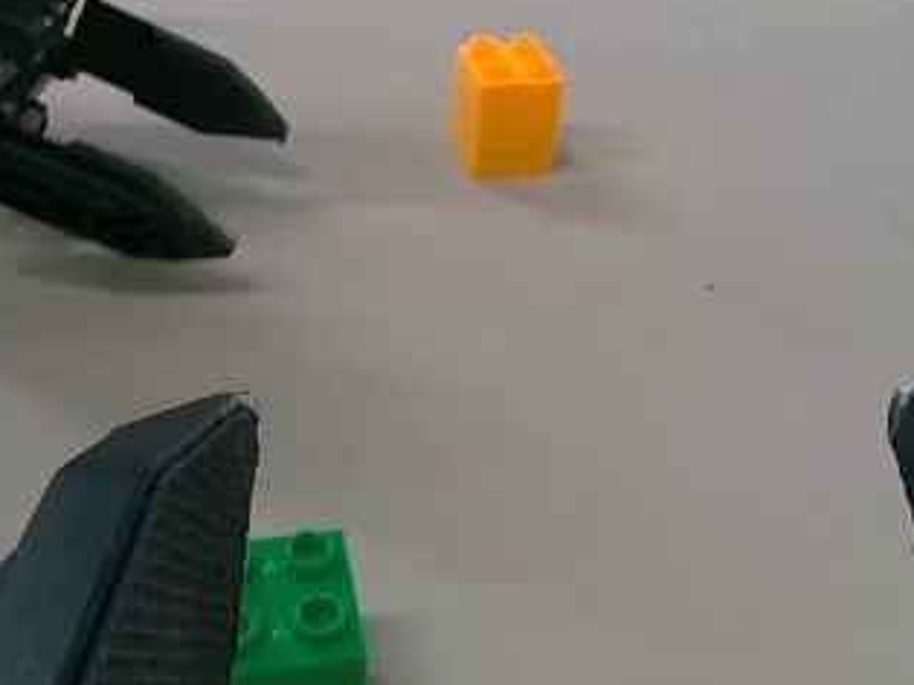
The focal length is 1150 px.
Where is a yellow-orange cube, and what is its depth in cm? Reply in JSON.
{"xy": [512, 85], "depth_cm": 39.3}
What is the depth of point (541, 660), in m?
0.242
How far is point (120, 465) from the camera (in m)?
0.079
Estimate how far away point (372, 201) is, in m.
0.383
